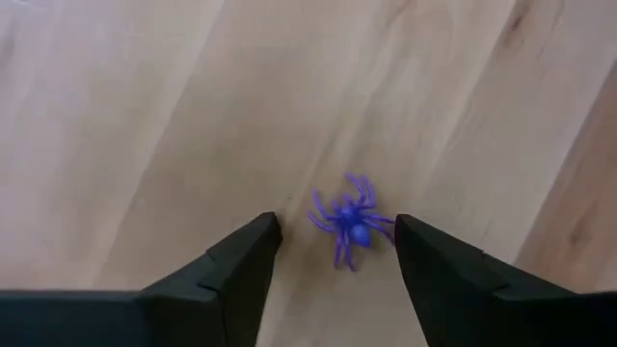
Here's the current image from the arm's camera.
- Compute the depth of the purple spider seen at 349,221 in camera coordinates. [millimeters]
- ~106 millimeters
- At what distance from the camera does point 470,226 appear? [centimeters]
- ~11.1 centimeters
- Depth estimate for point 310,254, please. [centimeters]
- ~10.7 centimeters
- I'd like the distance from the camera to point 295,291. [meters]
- ~0.107 meters
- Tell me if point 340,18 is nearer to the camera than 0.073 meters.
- no
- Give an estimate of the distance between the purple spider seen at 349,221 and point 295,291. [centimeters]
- ~3.0 centimeters
